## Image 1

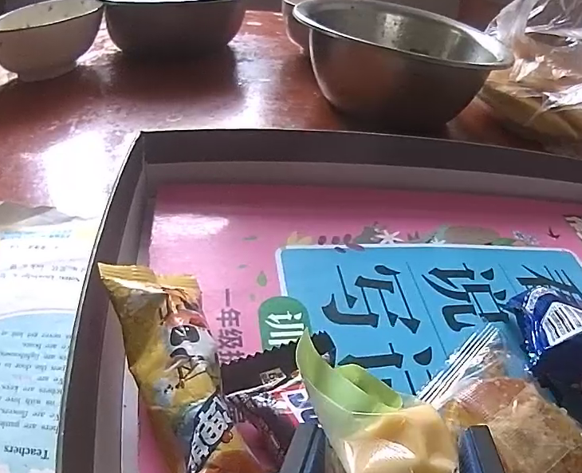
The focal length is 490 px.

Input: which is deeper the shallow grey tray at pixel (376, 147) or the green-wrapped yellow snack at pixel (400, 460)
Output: That would be the shallow grey tray.
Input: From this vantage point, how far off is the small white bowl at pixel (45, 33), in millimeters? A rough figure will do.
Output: Roughly 353 mm from the viewpoint.
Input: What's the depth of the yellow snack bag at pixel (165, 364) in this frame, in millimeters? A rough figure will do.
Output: Looks like 134 mm.
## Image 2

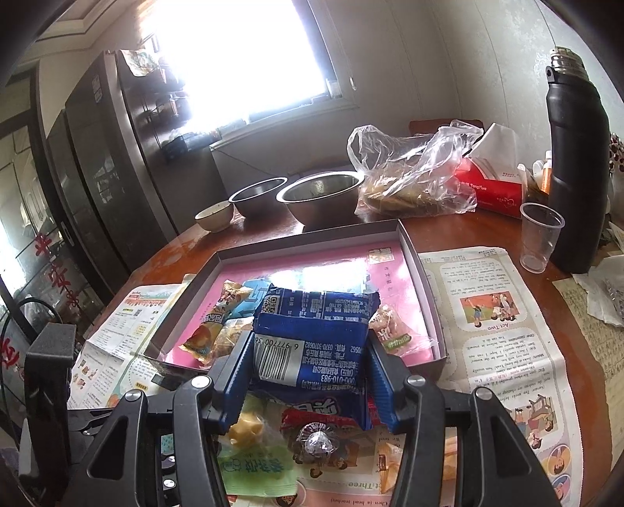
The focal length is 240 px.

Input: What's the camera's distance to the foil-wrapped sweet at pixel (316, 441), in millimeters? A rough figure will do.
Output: Its depth is about 120 mm.
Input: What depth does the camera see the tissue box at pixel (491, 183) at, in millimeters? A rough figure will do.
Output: Estimated at 309 mm.
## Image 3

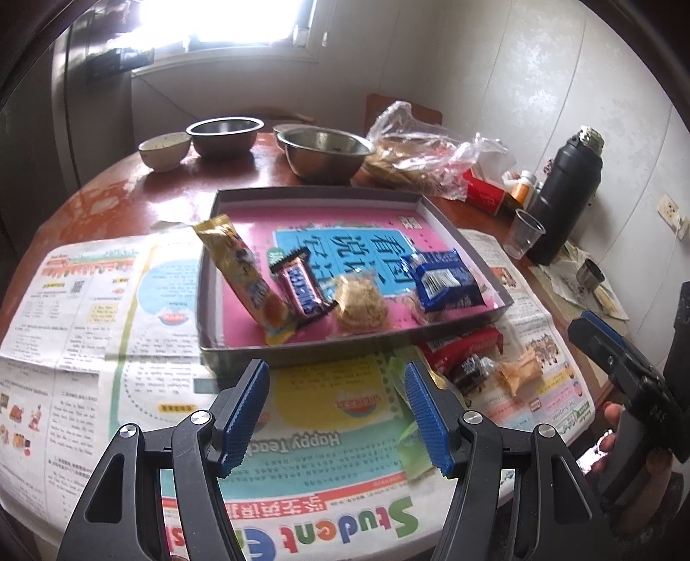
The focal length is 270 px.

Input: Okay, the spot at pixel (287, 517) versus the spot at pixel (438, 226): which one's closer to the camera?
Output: The spot at pixel (287, 517), by the look of it.
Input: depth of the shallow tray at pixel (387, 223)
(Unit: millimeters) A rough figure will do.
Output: 354 mm from the camera.
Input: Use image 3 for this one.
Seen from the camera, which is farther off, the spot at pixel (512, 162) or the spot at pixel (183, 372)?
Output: My answer is the spot at pixel (512, 162).
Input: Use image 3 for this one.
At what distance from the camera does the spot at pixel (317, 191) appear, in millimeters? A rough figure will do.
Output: About 334 mm from the camera.
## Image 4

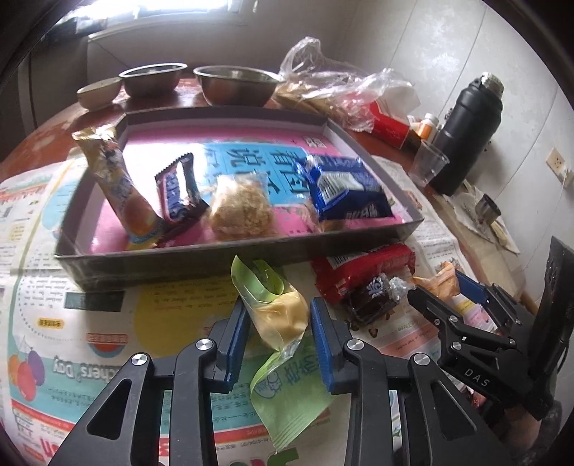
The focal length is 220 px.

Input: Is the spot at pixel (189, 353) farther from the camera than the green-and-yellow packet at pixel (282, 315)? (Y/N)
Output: N
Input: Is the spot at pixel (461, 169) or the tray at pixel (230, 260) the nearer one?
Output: The tray at pixel (230, 260) is in front.
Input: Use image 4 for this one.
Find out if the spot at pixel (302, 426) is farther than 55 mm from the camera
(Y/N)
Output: Y
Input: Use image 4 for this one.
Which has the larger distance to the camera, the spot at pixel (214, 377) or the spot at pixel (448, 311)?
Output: The spot at pixel (448, 311) is farther.
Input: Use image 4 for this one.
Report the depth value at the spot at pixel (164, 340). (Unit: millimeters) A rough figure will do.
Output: About 108 mm.
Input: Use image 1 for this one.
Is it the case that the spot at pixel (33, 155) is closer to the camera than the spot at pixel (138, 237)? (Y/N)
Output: N
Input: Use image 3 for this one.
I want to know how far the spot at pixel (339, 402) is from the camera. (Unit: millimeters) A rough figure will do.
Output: Estimated at 188 mm.
